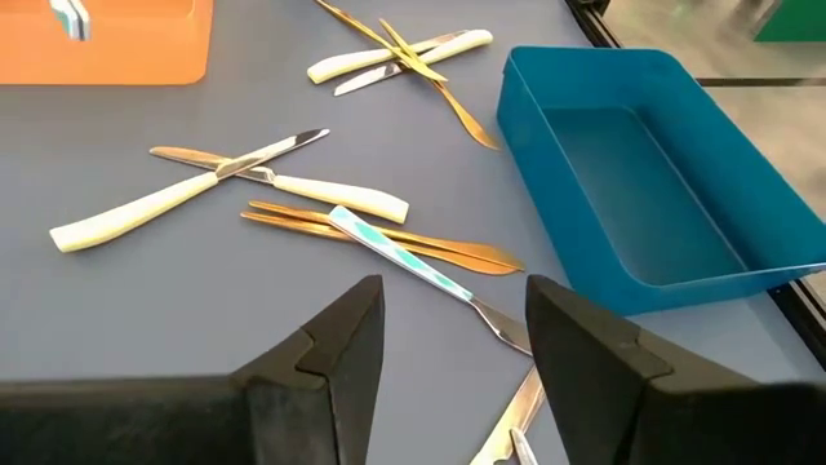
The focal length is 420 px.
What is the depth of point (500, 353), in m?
0.283
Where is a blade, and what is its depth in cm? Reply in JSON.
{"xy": [520, 412], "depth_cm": 26.1}
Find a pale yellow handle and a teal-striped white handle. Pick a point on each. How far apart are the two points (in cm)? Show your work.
Pale yellow handle: pixel (368, 200), depth: about 32.7 cm
Teal-striped white handle: pixel (345, 220), depth: about 30.6 cm
Offset across the image: about 2.2 cm
Depth offset = 32.7 - 30.6 = 2.1 cm
Straight-line distance = sqrt(offset across the image^2 + depth offset^2) = sqrt(2.2^2 + 2.1^2) = 3.0 cm
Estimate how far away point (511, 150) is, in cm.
39.9
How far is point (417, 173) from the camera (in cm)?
36.7
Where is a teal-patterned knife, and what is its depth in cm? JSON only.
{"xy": [509, 330], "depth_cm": 29.2}
